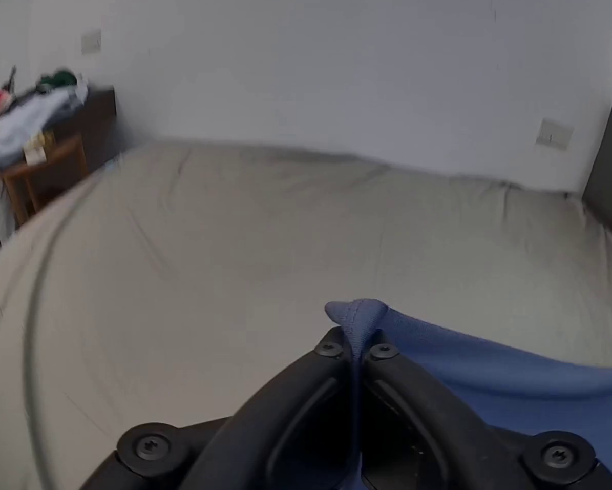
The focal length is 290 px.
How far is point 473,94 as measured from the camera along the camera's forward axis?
83.8 cm

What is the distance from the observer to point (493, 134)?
0.903 m

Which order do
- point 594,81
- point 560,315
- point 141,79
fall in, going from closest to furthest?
point 560,315
point 594,81
point 141,79

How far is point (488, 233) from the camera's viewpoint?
723 millimetres

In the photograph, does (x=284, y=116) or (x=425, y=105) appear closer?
(x=425, y=105)

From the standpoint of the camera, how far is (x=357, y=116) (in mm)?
996

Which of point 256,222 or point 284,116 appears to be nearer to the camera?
point 256,222

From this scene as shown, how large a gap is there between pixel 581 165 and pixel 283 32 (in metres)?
1.389

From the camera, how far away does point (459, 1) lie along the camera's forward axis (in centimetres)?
65.4

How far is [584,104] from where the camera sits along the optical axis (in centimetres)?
70.3

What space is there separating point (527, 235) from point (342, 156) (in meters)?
0.741

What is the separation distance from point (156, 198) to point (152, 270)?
1.044ft

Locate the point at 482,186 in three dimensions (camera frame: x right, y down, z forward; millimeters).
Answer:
(694, -217, 989)

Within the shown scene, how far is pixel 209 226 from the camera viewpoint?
711mm

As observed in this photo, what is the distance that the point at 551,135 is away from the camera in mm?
828

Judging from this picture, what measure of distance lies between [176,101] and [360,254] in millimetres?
1049

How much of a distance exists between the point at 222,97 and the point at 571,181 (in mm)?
1583

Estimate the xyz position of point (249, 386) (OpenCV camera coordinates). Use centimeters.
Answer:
(-8.8, 20.8, 40.2)

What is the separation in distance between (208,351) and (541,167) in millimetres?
1325

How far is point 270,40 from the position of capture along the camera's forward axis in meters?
0.894

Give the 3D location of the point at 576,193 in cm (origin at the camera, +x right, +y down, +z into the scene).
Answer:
(122.8, -19.3, 92.3)

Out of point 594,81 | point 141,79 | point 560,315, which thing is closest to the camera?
point 560,315

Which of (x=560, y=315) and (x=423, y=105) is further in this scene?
(x=423, y=105)
